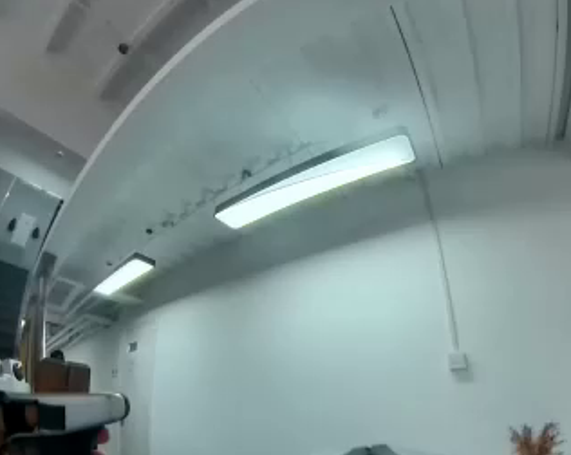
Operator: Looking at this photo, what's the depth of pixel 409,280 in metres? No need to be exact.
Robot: 1.4 m
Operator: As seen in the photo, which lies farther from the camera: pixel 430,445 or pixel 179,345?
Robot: pixel 179,345
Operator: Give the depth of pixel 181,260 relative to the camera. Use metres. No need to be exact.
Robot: 3.1 m
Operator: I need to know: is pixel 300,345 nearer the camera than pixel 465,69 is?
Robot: no
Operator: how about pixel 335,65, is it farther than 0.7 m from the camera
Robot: yes
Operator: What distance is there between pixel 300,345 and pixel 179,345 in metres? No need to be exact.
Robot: 1.5 m
